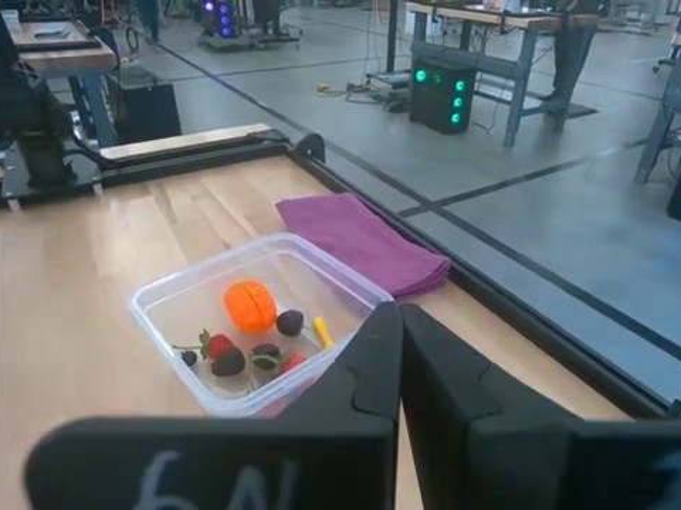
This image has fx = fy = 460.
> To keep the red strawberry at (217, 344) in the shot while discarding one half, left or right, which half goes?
right
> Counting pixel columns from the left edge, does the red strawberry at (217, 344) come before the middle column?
yes
